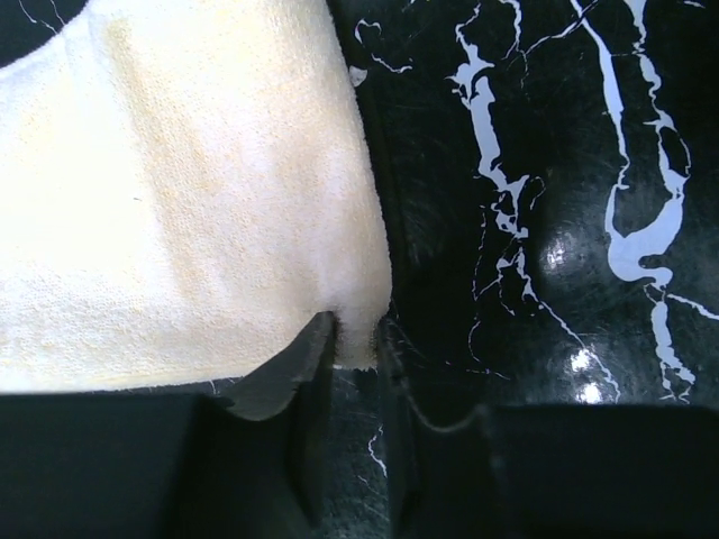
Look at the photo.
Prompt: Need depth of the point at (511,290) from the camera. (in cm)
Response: 13.8 cm

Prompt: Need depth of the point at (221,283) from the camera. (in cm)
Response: 15.3 cm

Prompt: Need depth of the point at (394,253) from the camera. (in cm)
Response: 14.8 cm

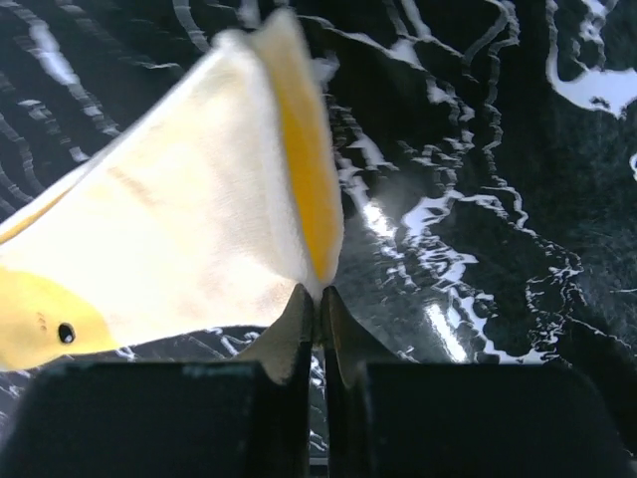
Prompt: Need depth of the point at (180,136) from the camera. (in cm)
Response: 19.2 cm

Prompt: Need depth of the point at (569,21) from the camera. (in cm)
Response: 12.6 cm

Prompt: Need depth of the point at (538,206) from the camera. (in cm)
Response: 16.5 cm

